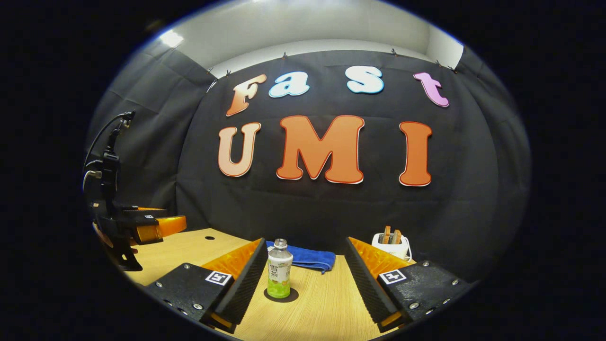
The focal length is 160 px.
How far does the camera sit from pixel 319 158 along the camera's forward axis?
0.60 metres

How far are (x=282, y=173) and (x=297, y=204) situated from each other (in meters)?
0.16

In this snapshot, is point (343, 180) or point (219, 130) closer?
point (343, 180)

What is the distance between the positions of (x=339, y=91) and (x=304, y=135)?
315 mm

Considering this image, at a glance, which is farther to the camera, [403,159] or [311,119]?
[311,119]

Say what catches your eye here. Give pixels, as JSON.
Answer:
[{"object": "dark round coaster", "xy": [293, 295]}]

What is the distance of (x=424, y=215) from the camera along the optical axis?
45.3cm

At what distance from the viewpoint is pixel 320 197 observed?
0.59m

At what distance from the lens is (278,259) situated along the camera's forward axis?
26.8 cm

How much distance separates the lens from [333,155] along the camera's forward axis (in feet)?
1.92

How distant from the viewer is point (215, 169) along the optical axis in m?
0.78

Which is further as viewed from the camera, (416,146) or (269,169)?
(269,169)

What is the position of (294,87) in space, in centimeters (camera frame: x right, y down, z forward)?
(-5.3, -54.4, 71.3)

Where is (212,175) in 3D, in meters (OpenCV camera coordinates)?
(-0.537, 0.004, 0.781)

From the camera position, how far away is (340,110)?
0.61 m

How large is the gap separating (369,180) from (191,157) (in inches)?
43.11

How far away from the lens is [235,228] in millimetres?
699

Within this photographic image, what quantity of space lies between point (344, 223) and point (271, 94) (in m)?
0.84
